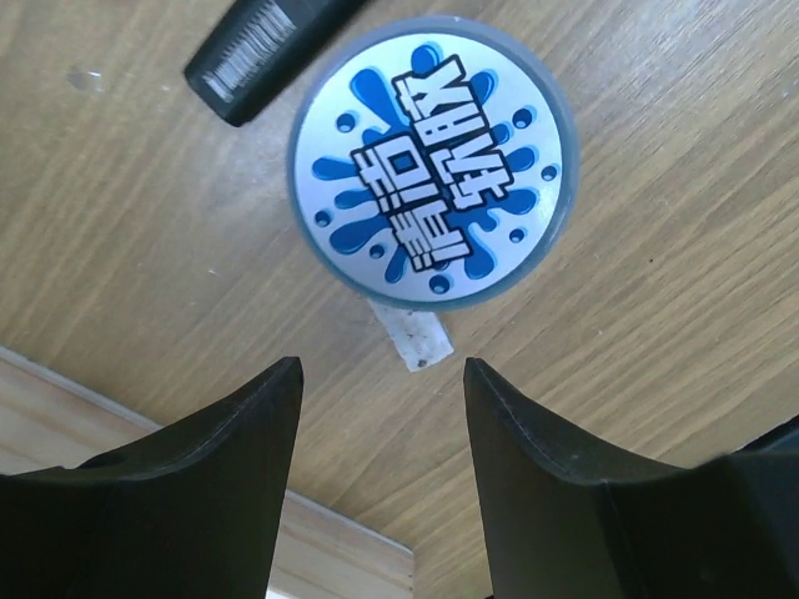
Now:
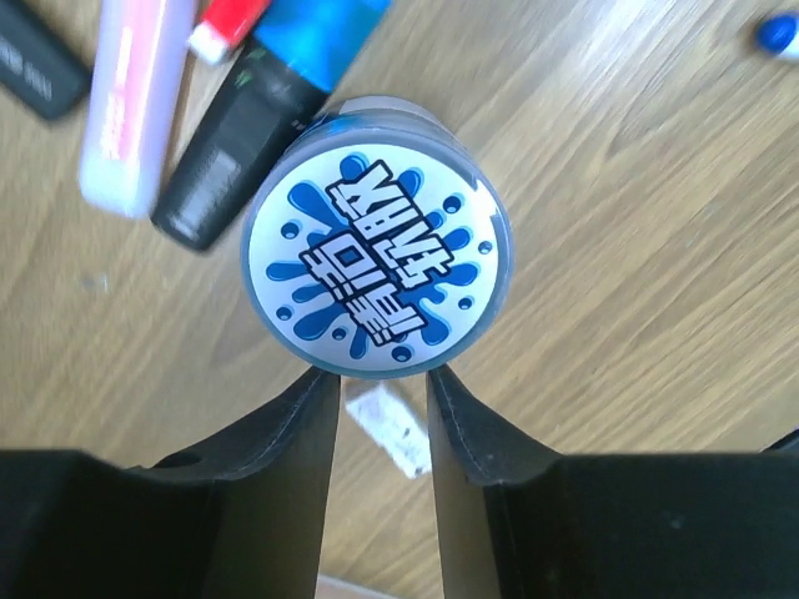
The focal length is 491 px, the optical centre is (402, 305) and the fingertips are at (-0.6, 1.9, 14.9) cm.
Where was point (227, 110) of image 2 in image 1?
out of view
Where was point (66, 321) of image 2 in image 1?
[49, 129]
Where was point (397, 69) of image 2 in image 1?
out of view
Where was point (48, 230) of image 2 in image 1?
[36, 4]
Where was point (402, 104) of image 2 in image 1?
out of view
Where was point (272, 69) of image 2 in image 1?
out of view
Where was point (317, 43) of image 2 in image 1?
out of view
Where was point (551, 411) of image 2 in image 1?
[596, 308]
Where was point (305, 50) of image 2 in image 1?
out of view
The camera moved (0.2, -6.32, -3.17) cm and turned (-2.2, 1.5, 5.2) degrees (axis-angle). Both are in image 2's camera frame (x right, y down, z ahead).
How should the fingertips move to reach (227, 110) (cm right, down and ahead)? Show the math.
In image 1: out of view, so can't triangulate
Depth ≈ 14.6 cm
Right of the camera = (x - centre x) × depth / focal length = (227 - 402) × 14.6 / 491 = -5.2 cm
Down from the camera = (y - centre y) × depth / focal length = (110 - 305) × 14.6 / 491 = -5.8 cm
From the fingertips = (right, down, depth) - fingertips = (-5.2, -5.8, 14.6) - (-0.6, 1.9, 14.9) = (-4.6, -7.7, -0.3) cm
Between the fingers? no
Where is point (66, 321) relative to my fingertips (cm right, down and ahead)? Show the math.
In image 1: (49, 129)
Lens distortion: small
Without the rotation = (49, 129) rotated by (2.2, -1.5, -5.2) degrees = (8, 138)
Parallax in y = 138 - 321 = -183 px
Pixels from centre = 138 - 305 = -167 px
Depth = (focal length × move down - pixels from centre × move ahead) / parallax = (491 × (-6.32) - (-167) × (-3.17)) / (-183) = (-3103.12 - 529.39) / (-183) = -3632.51 / (-183) = 19.8 cm
Right of the camera ≈ -13.8 cm
Down from the camera ≈ 0.6 cm
From the fingertips = (right, down, depth) - fingertips = (-13.8, 0.6, 19.8) - (-0.6, 1.9, 14.9) = (-13.2, -1.3, 4.9) cm
Between the fingers? no
